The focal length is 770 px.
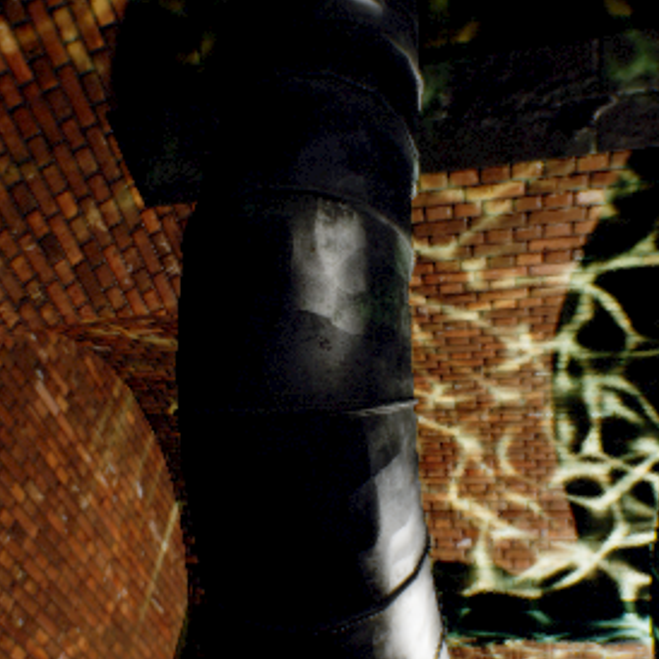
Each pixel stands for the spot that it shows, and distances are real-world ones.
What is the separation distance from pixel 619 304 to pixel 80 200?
10.6 ft

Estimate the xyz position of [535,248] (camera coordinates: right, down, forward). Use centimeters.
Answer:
(117, -45, 449)

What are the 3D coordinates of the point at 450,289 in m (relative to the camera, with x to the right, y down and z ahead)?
(0.74, -0.24, 4.85)

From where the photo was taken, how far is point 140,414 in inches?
244

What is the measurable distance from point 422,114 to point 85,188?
1749 millimetres

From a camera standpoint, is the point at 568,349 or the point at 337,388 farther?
the point at 568,349

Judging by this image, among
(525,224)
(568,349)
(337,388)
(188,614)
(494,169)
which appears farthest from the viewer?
(188,614)

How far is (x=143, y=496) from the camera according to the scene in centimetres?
614

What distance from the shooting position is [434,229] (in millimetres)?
4420

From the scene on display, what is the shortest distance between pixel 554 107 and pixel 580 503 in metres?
3.67

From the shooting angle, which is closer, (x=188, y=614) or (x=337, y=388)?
(x=337, y=388)

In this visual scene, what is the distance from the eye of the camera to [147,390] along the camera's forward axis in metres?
6.04

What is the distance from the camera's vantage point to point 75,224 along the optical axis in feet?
13.2

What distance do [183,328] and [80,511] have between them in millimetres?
3817

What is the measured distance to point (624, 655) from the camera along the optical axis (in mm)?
7775

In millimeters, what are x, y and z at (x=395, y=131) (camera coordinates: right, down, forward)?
(181, -559, 2225)

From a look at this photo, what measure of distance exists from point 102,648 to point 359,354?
4549 millimetres

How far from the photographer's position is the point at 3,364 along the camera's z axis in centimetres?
456

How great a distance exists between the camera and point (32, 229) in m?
3.86

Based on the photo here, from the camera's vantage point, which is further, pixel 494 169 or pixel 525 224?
pixel 525 224

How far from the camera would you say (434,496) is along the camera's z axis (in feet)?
20.9

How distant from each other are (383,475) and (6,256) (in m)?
2.73

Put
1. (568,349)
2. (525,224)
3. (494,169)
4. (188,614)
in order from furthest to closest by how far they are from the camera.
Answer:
(188,614)
(568,349)
(525,224)
(494,169)
